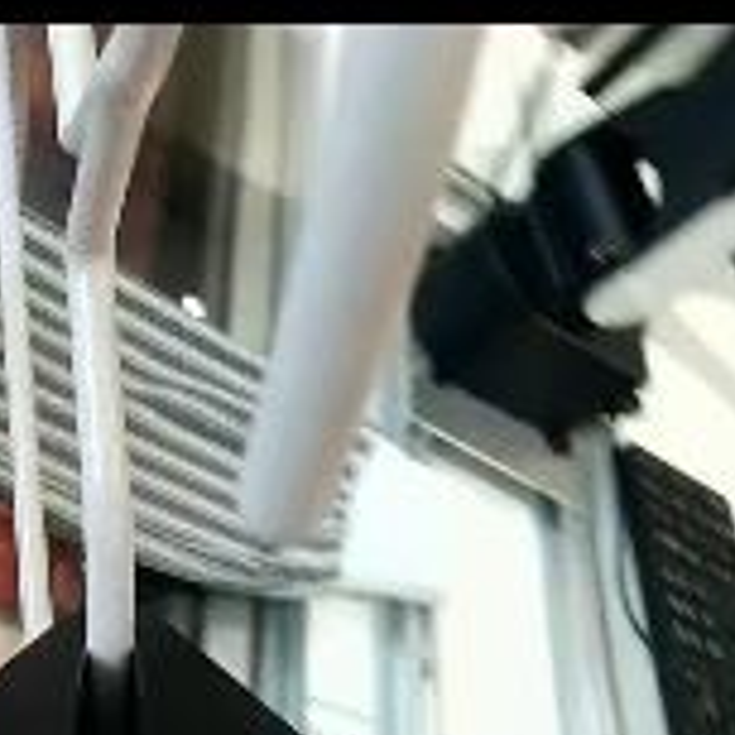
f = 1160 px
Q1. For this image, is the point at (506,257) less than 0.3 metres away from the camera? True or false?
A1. False

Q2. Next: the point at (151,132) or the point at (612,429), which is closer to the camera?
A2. point at (151,132)

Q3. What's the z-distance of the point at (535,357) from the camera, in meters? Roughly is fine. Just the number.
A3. 0.55

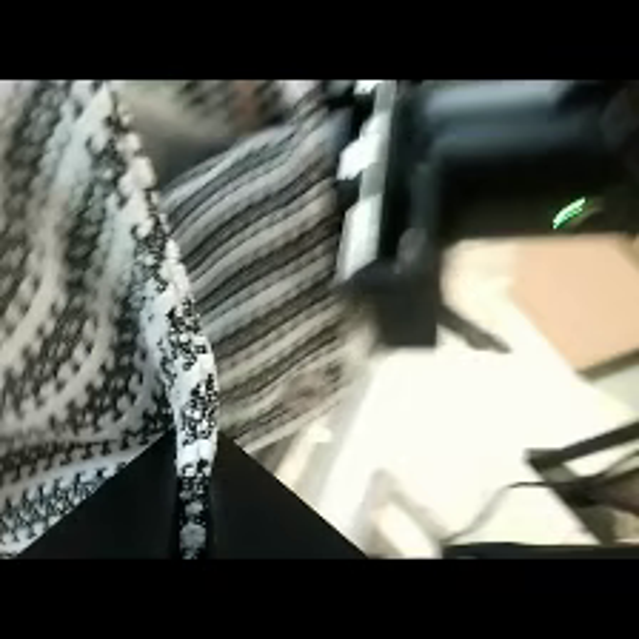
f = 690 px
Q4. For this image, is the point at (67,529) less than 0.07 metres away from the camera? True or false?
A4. False

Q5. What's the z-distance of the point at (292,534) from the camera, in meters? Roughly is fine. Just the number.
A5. 0.11

